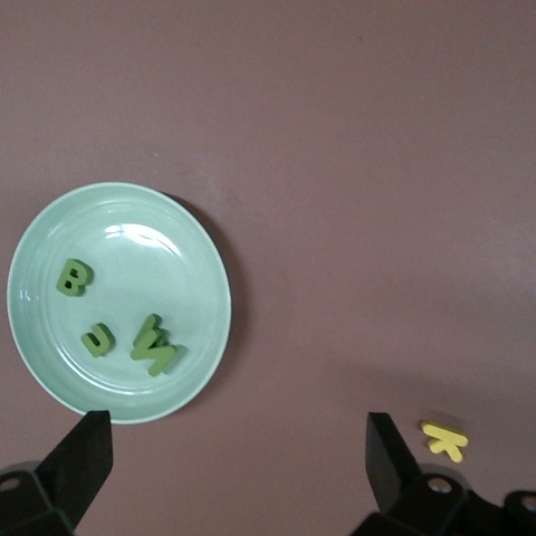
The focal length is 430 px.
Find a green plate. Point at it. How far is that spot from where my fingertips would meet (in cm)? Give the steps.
Where the fingertips would meet: pixel (238, 436), depth ≈ 16.4 cm
Green plate: pixel (154, 261), depth ≈ 36.7 cm
Ahead = object depth − fingertip depth = 36.7 − 16.4 = 20.3 cm
Right of the fingertips ≈ -8.4 cm
Down from the fingertips ≈ -7.1 cm
Total distance = √(ahead² + right² + down²) = √(20.3² + (-8.4)² + (-7.1)²) = 23.1 cm
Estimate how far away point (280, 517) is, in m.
0.367
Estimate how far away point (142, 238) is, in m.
0.367
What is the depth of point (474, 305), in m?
0.330
